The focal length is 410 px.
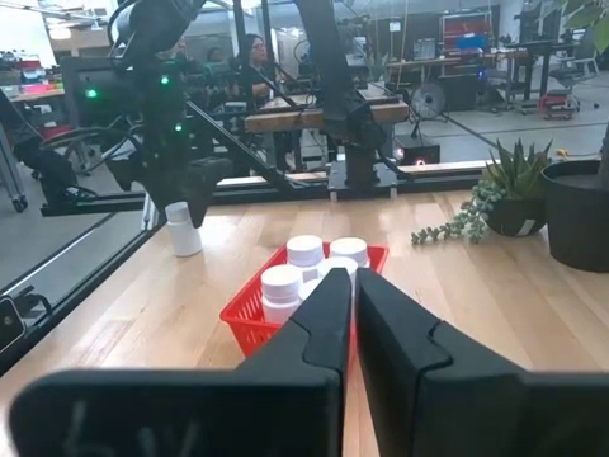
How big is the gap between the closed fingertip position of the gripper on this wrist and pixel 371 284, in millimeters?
18

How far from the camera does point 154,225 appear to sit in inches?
28.18

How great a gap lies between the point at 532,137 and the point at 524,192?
330.4cm

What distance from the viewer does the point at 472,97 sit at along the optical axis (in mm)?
3981

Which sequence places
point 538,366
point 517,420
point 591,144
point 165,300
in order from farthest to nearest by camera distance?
point 591,144
point 165,300
point 538,366
point 517,420

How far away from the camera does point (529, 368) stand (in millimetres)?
317

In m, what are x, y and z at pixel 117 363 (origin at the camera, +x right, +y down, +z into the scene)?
(-0.174, 0.126, 0.384)

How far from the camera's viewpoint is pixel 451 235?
56.0 cm

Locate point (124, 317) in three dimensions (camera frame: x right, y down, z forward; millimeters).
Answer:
(-198, 99, 456)

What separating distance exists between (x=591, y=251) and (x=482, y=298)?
0.441ft

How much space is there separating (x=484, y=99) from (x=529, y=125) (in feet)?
1.82

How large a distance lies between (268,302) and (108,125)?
311 millimetres

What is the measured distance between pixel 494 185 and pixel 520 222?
58mm

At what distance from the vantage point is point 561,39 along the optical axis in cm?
389.2

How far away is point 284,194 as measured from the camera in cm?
77.2

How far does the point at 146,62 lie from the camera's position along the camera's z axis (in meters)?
0.47

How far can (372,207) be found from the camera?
27.34 inches

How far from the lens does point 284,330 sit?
0.07 m

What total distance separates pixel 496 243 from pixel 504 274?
0.08 metres

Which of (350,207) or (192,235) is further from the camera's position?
(350,207)

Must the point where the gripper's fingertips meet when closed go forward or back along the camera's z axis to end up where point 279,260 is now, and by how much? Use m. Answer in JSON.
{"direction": "forward", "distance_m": 0.318}

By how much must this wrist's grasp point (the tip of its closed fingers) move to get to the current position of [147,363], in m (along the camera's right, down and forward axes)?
(-0.156, 0.105, 0.270)

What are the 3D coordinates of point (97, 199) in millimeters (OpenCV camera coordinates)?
(-427, -59, 854)

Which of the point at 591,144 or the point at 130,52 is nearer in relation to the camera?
the point at 130,52

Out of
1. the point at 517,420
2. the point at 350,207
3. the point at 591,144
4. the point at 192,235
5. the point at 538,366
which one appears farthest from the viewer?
the point at 591,144

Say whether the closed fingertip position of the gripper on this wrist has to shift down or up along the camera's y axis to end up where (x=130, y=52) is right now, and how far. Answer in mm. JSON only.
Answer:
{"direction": "up", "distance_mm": 213}
